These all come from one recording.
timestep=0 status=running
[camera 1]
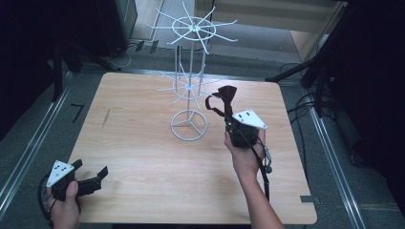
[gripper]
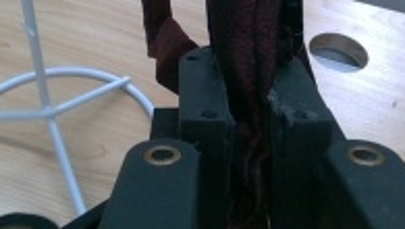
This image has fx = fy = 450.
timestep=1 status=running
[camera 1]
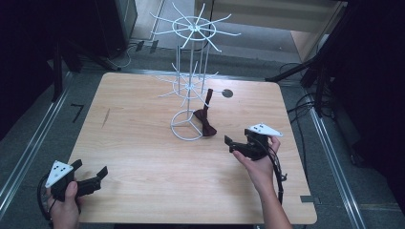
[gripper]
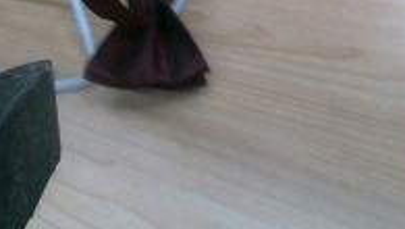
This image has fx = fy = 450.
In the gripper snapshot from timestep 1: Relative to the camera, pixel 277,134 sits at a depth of 19.9 cm.
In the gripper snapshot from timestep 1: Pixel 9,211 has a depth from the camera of 7.8 cm.
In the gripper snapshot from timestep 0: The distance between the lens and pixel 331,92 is 33.9 cm.
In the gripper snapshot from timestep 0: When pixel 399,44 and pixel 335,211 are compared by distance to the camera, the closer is pixel 335,211.
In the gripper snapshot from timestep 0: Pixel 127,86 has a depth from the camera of 31.9 cm.
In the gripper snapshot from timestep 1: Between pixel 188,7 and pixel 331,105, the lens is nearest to pixel 331,105.
